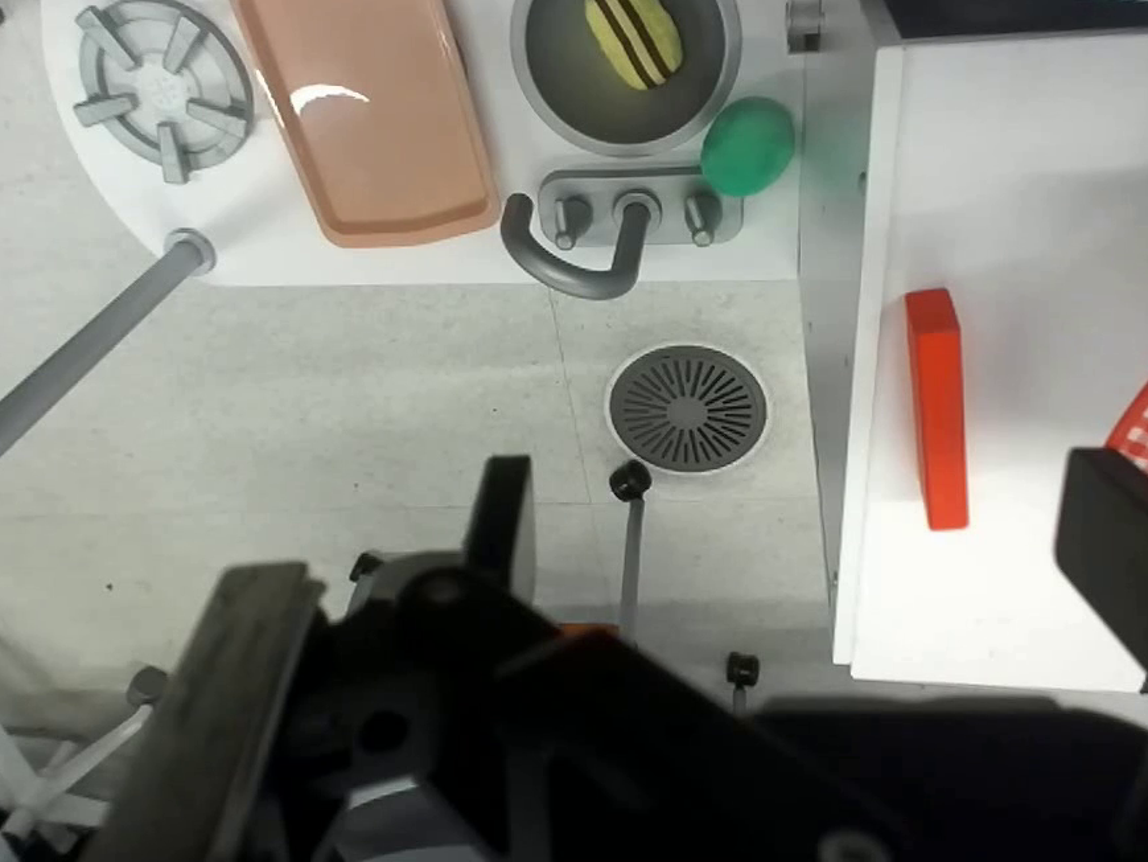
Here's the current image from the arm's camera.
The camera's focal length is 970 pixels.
**To push the red block located at x=935, y=335 toward the green ball located at x=753, y=132, which side of the red block located at x=935, y=335 does my hand go on, left or right, from the camera's view?**
Right

**If the red block located at x=935, y=335 gets towed away from the middle of the image, which side goes first, left or right?**
Right

**Is it true that the green ball located at x=753, y=132 is anywhere but the right half of the image?**
No

**If a flash went off at the camera, which object would its light reach first, the green ball located at x=753, y=132 or the red block located at x=935, y=335?**
The red block

**Sorting by position in the frame with the highest in the image listed first, which of the green ball located at x=753, y=132 or the red block located at x=935, y=335 comes first?**
The green ball

**If a gradient fades the image to black at its bottom edge, which of the red block located at x=935, y=335 or the green ball located at x=753, y=132 would be dimmed more?**
The red block

